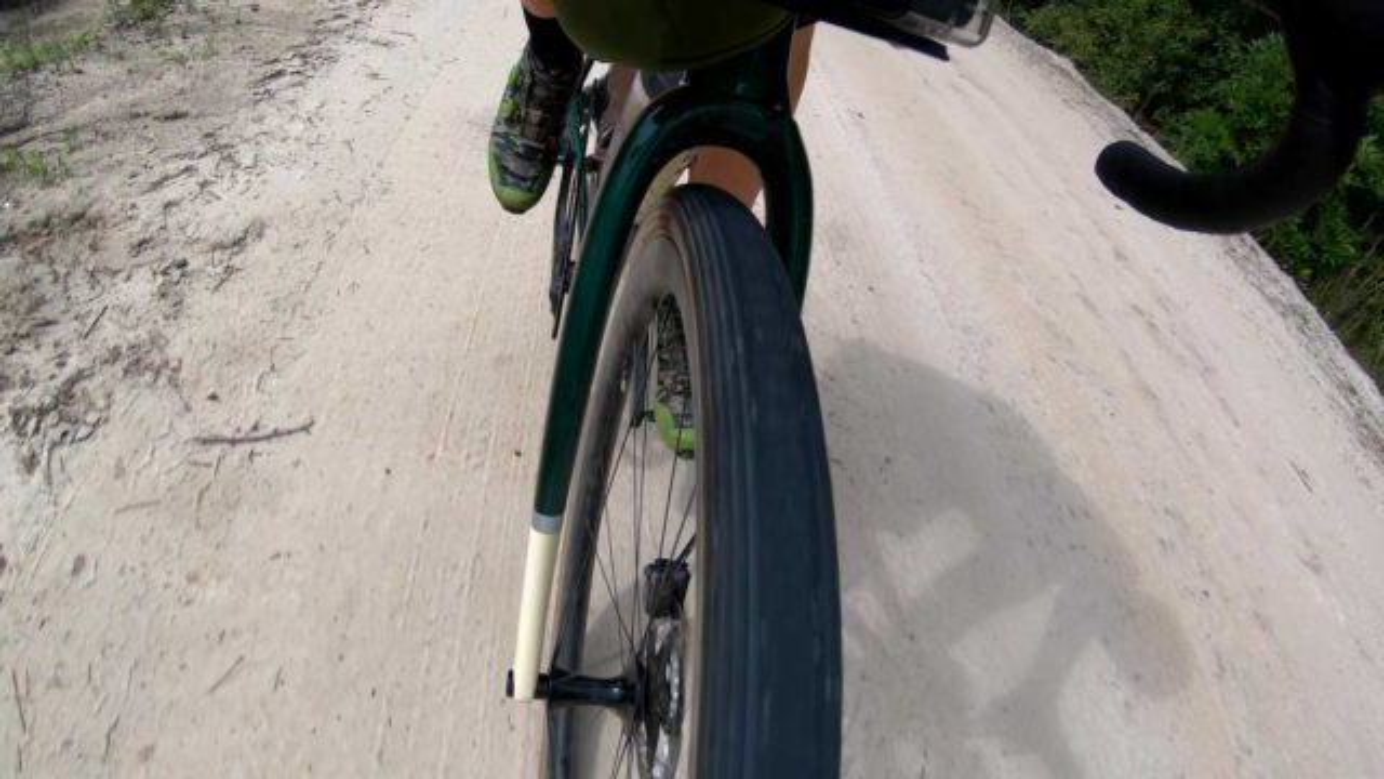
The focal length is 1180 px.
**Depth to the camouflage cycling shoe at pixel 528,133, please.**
Approximately 1.48 m

